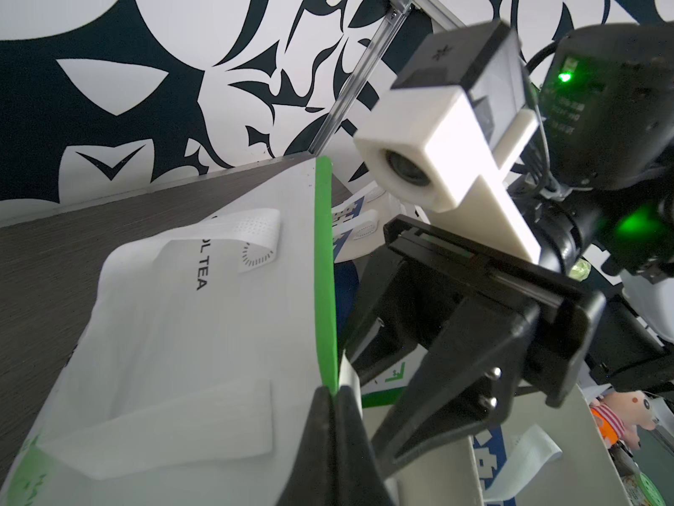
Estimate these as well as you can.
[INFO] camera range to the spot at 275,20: 43.5 centimetres
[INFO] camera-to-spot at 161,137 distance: 41.2 centimetres
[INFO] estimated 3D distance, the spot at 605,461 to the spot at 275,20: 62.1 centimetres
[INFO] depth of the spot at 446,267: 12.5 centimetres
